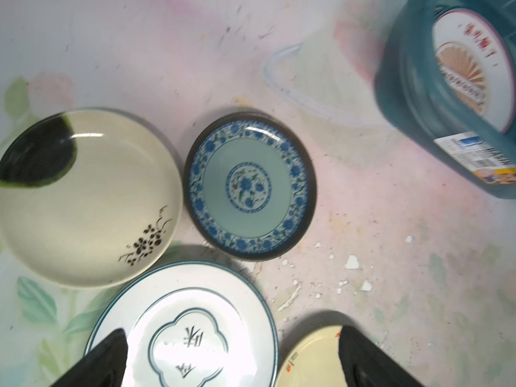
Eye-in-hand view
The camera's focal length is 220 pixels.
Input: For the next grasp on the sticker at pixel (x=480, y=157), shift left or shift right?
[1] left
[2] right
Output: 2
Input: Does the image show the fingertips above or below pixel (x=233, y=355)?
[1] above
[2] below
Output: 1
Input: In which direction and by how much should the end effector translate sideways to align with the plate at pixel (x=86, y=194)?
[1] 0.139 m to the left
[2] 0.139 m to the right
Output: 1
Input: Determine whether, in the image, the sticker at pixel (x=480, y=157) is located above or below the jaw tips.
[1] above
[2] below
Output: 1
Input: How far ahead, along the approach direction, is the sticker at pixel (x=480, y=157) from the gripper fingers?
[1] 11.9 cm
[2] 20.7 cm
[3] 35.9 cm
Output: 2
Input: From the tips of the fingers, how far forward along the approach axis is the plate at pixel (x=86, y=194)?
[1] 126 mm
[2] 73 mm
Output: 1
